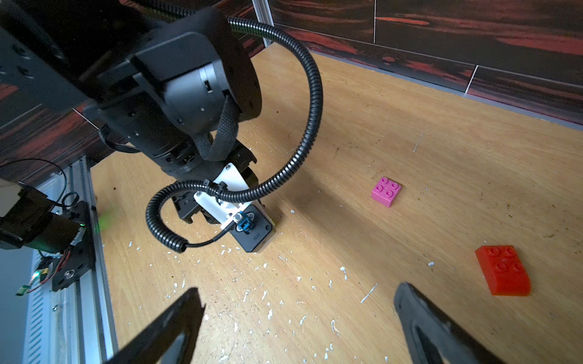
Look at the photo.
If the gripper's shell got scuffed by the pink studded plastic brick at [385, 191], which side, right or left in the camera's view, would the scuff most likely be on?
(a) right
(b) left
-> a
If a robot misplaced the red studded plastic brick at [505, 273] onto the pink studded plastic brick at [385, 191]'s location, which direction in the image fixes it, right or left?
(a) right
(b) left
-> a
